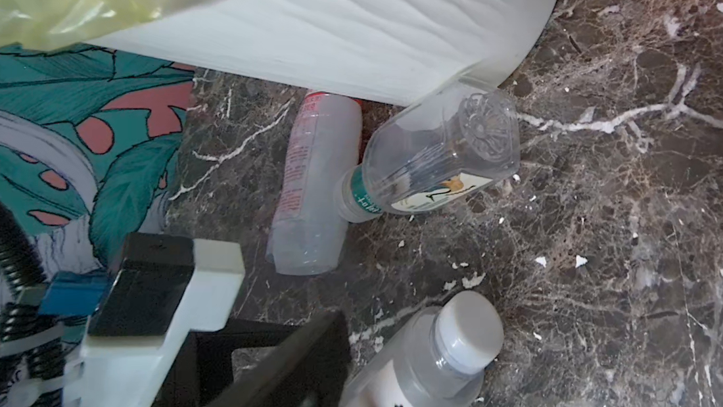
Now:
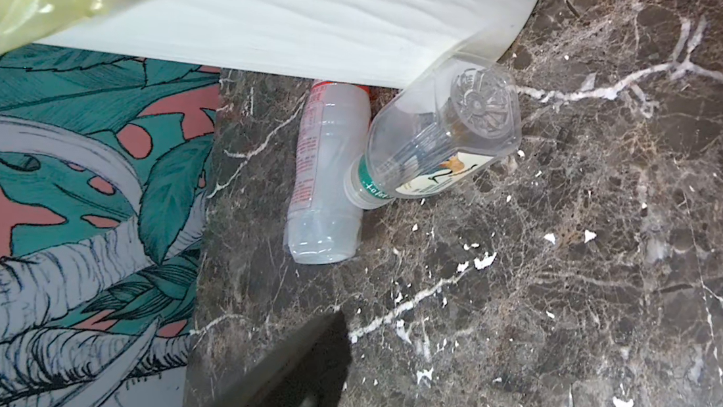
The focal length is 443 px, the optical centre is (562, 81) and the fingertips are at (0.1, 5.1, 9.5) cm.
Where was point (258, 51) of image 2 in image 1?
[278, 62]
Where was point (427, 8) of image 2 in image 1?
[443, 34]
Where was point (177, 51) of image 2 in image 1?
[200, 57]
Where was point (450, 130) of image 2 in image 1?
[456, 151]
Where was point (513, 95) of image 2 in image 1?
[513, 120]
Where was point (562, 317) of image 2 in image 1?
[549, 338]
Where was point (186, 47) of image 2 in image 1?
[211, 53]
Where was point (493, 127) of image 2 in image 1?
[495, 150]
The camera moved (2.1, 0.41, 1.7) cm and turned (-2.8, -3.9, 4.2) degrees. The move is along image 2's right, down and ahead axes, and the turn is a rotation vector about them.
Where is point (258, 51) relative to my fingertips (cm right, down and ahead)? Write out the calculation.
Same point in image 1: (278, 62)
Lens distortion: small
With the camera's turn undone = (278, 62) rotated by (2.8, 3.9, -4.2) degrees = (317, 60)
Parallax in x = 317 - 258 = 59 px
Pixels from centre = 317 - 562 = -245 px
Depth = (focal length * move right - pixels from centre * move ahead) / parallax = (443 * 2.1 - (-245) * 1.7) / 59 = (930.3 - (-416.5)) / 59 = 1346.8 / 59 = 22.8 cm
Right of the camera ~ -15.6 cm
Down from the camera ~ -1.4 cm
Offset = (right, down, depth) - fingertips = (-15.6, -1.4, 22.8) - (0.1, 5.1, 9.5) = (-15.7, -6.5, 13.3) cm
Between the fingers? no
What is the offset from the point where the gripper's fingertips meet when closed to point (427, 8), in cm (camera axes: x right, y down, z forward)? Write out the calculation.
Same point in image 1: (443, 34)
Lens distortion: small
With the camera's turn undone = (443, 34) rotated by (2.8, 3.9, -4.2) degrees = (470, 21)
Parallax in x = 470 - 427 = 43 px
Pixels from centre = 470 - 562 = -92 px
Depth = (focal length * move right - pixels from centre * move ahead) / parallax = (443 * 2.1 - (-92) * 1.7) / 43 = (930.3 - (-156.4)) / 43 = 1086.7 / 43 = 25.3 cm
Right of the camera ~ -7.7 cm
Down from the camera ~ -3.9 cm
Offset = (right, down, depth) - fingertips = (-7.7, -3.9, 25.3) - (0.1, 5.1, 9.5) = (-7.8, -9.0, 15.8) cm
Between the fingers? no
